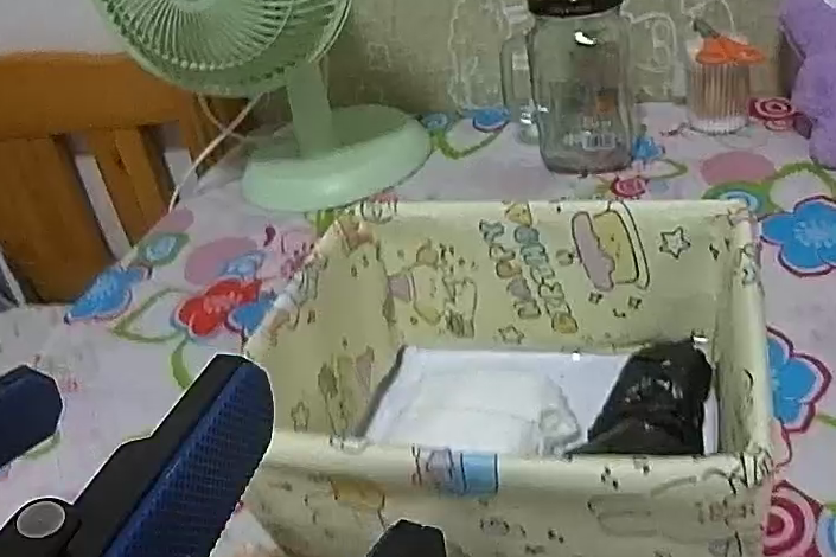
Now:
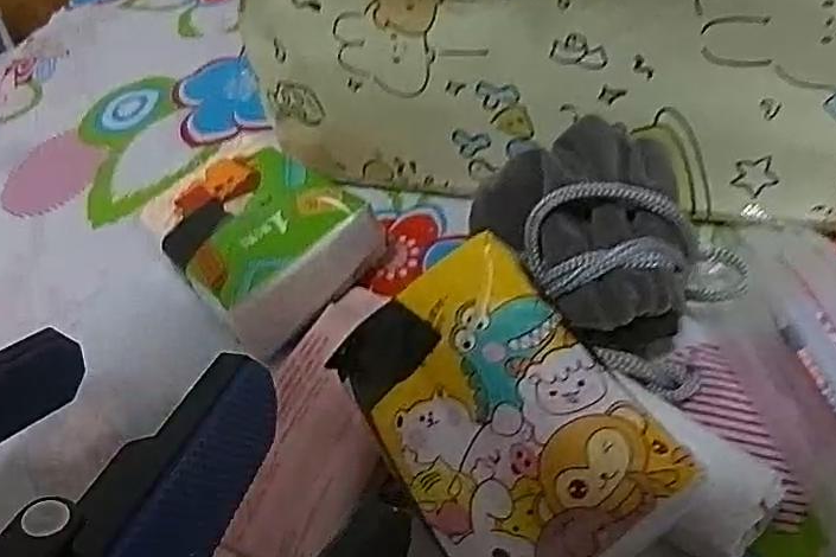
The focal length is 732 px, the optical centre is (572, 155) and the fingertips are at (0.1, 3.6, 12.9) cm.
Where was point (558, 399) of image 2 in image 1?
out of view
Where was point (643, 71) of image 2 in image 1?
[555, 539]
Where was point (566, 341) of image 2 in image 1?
out of view
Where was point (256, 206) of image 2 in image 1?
out of view
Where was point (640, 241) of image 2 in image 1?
out of view
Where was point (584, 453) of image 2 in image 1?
out of view
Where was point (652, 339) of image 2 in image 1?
out of view
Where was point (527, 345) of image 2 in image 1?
out of view
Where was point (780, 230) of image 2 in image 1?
out of view
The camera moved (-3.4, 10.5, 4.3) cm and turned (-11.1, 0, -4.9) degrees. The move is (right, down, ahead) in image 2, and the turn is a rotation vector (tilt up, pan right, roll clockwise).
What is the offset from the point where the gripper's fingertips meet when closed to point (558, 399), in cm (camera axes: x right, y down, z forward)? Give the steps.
Match in image 1: out of view, so can't triangulate
Depth ≈ 13.3 cm
Right of the camera ≈ -0.3 cm
Down from the camera ≈ 4.6 cm
Offset = (right, down, depth) - fingertips = (-0.3, 4.6, 13.3) - (0.1, 3.6, 12.9) = (-0.4, 1.0, 0.4) cm
Between the fingers? maybe
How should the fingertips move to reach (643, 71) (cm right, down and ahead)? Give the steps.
Match in image 1: (555, 539)
Lens distortion: too large to triangulate
Depth ≈ 19.7 cm
Right of the camera = (x - centre x) × depth / focal length = (643 - 572) × 19.7 / 732 = 1.9 cm
Down from the camera = (y - centre y) × depth / focal length = (71 - 155) × 19.7 / 732 = -2.3 cm
Offset = (right, down, depth) - fingertips = (1.9, -2.3, 19.7) - (0.1, 3.6, 12.9) = (1.8, -5.9, 6.8) cm
Between the fingers? no
